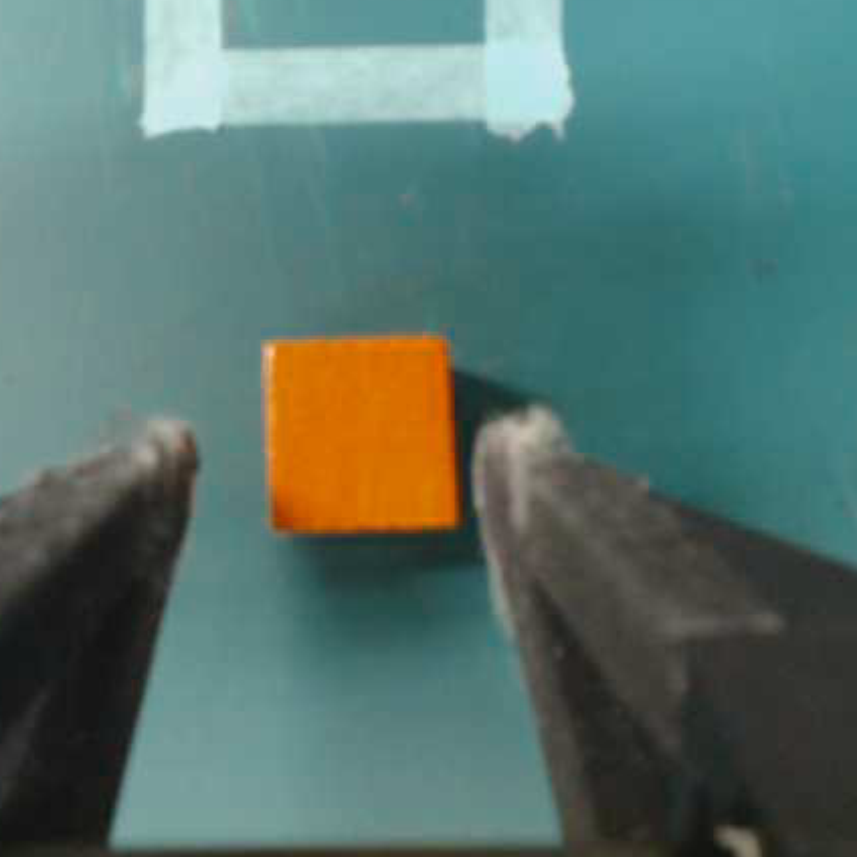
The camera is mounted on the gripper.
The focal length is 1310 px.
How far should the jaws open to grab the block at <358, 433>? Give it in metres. 0.024 m
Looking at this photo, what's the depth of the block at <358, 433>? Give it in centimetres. 17.1 cm
